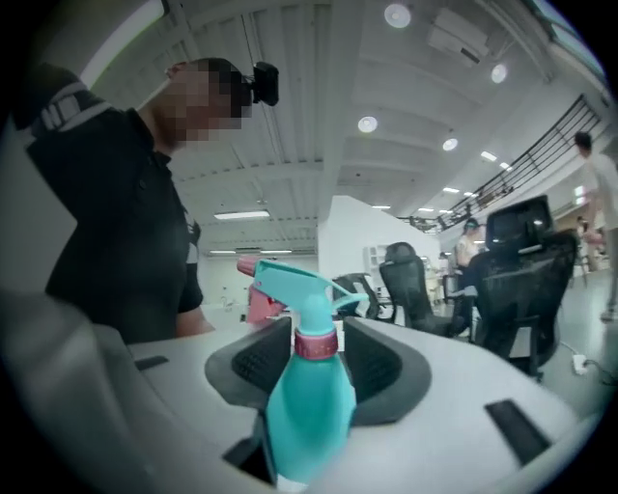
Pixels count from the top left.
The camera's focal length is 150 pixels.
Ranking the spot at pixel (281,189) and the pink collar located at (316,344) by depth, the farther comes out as the spot at pixel (281,189).
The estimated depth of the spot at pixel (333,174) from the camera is 1.93 metres.
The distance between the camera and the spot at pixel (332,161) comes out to 1.71 metres.
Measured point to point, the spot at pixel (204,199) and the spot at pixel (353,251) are 3.65 metres apart.
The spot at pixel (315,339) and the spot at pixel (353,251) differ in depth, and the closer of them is the spot at pixel (315,339).
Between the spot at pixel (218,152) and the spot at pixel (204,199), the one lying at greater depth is the spot at pixel (204,199).
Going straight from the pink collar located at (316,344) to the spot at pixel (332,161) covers 1.99 metres.
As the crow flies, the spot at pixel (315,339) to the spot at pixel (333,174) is 2.15 metres.
